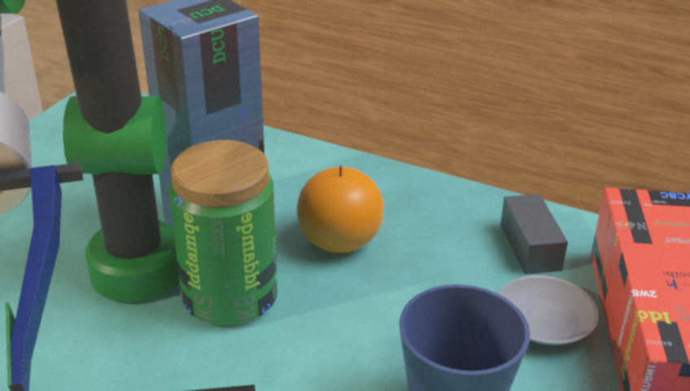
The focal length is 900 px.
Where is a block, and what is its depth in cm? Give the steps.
Position in the image: (533, 234)
Edge pixels: (515, 195), (552, 272)
Span in the image = sqrt((552 - 515)^2 + (272 - 195)^2) = 85 px
Physical span: about 7.7 cm
Depth = focal length * physical span / span in the image = 900 * 7.7 / 85 = 81.5 cm
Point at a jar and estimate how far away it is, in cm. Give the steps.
Position in the image: (224, 231)
Edge pixels: (219, 140), (226, 325)
Span in the image = sqrt((226 - 219)^2 + (325 - 140)^2) = 185 px
Physical span: about 14.1 cm
Depth = focal length * physical span / span in the image = 900 * 14.1 / 185 = 68.6 cm
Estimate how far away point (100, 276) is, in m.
0.71
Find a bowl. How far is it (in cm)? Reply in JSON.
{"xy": [552, 308], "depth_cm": 72.0}
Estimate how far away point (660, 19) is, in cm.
105.8
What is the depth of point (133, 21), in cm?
263.7
